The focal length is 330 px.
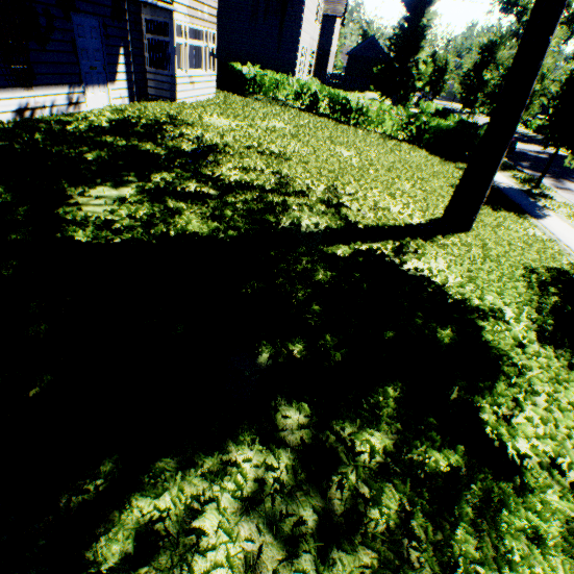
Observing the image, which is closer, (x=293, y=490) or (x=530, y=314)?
(x=293, y=490)

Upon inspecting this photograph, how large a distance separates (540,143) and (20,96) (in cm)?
4228

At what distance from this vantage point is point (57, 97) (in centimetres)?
870

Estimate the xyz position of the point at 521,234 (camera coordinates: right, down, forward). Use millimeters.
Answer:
(7074, -1571, 10278)

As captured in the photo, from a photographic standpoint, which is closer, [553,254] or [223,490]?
[223,490]

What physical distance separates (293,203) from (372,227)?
1.78 m

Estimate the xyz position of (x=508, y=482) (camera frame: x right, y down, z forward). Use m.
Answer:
(1.98, 1.75, 2.99)

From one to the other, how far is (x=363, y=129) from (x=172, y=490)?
69.0 ft

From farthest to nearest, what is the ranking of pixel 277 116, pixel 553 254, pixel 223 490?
1. pixel 277 116
2. pixel 553 254
3. pixel 223 490

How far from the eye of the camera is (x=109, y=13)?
9.89 m

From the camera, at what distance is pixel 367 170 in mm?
11783

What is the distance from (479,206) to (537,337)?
4454 millimetres

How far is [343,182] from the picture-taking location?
32.0 feet

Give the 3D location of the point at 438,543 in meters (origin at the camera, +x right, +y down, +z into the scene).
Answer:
(1.11, 1.89, 2.45)

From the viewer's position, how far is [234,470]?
8.17ft

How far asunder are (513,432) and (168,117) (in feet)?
37.6

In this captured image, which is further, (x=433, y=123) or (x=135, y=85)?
(x=433, y=123)

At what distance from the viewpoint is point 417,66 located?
127 ft

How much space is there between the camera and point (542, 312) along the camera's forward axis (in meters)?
6.43

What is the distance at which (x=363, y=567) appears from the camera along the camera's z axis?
2.23 m

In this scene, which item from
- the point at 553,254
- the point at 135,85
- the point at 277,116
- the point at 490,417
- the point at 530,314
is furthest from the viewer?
the point at 277,116

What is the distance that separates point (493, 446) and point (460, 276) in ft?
13.4

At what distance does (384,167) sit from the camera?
13.0 m
